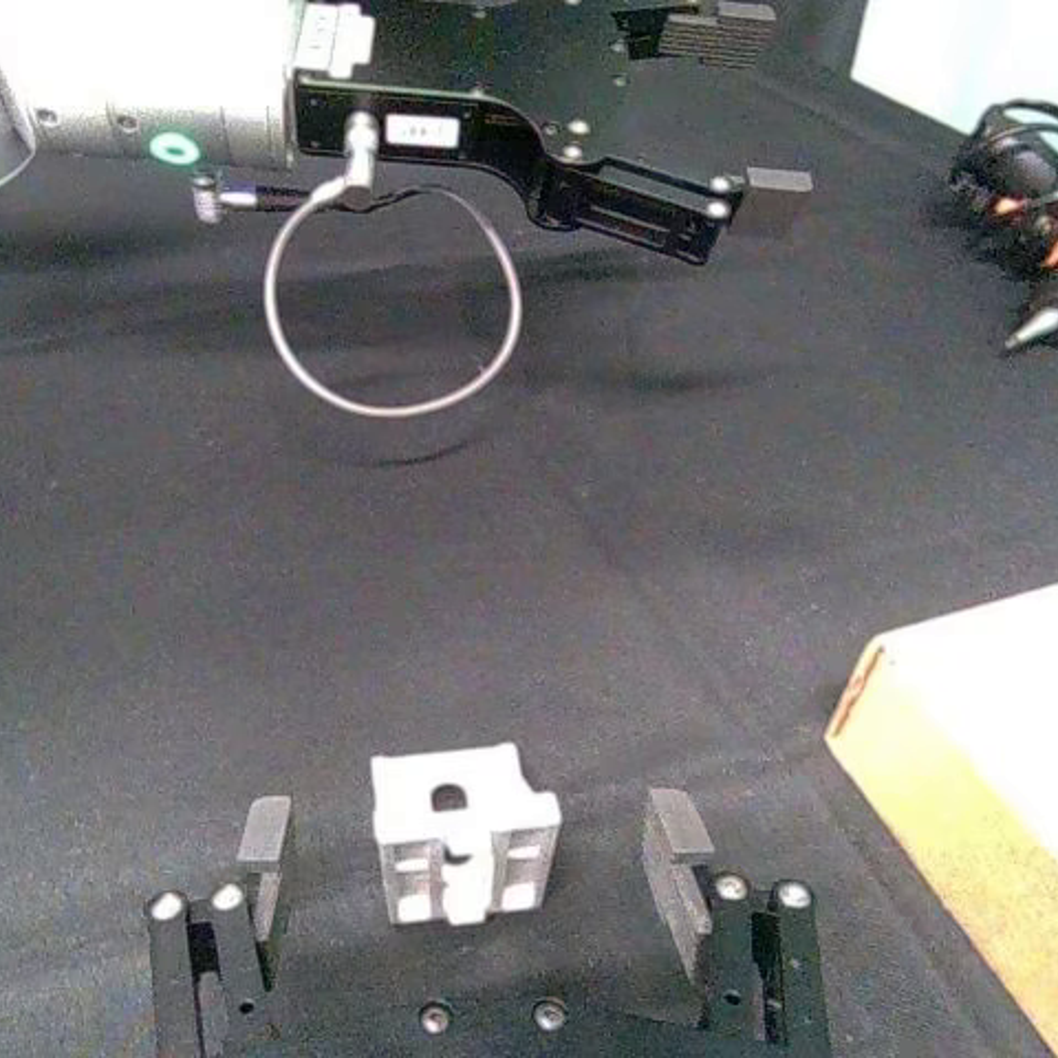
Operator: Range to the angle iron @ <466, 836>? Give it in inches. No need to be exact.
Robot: 6 inches
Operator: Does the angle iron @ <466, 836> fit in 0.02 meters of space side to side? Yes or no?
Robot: no
